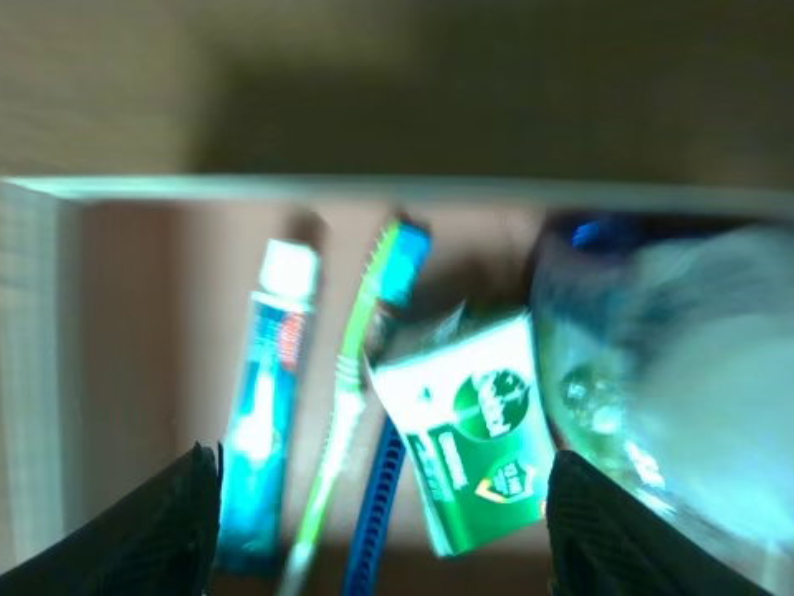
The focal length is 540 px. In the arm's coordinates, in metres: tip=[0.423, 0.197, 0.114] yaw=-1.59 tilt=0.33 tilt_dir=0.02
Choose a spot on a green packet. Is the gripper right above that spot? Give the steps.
Green packet: at (459, 394)
Where the gripper would land: (386, 364)
Error right in the picture ≈ 0.026 m
Error up in the picture ≈ -0.010 m
Picture right, in the arm's axes = (cos(yaw), sin(yaw)) = (cos(-1.59), sin(-1.59)) = (-0.019, -1.000)
Picture up, in the arm's axes = (-sin(yaw), cos(yaw)) = (1.000, -0.019)
Move = error right × picture right + error up × picture up = 0.026 × (-0.019, -1.000) + (-0.010) × (1.000, -0.019) = (-0.010, -0.026) m
Target = tip + move = (0.423, 0.197) + (-0.010, -0.026) = (0.413, 0.171) m
Length of the move = √((-0.010)² + (-0.026)²) = 0.028 m
Lined up (within 0.02 m)? 0.028 ≥ 0.02, so no
